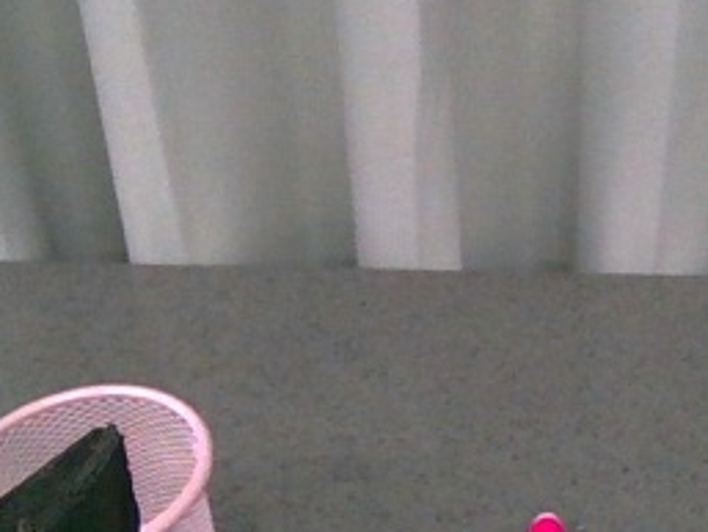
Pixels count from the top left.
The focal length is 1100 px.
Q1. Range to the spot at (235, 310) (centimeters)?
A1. ~65.1 cm

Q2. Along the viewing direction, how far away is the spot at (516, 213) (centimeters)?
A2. ~69.9 cm

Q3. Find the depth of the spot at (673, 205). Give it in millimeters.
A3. ~643 mm

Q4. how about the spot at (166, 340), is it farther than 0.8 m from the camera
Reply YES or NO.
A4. NO

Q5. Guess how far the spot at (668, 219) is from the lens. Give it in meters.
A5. ~0.647 m

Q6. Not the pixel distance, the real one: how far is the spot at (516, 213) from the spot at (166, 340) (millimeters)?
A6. ~231 mm

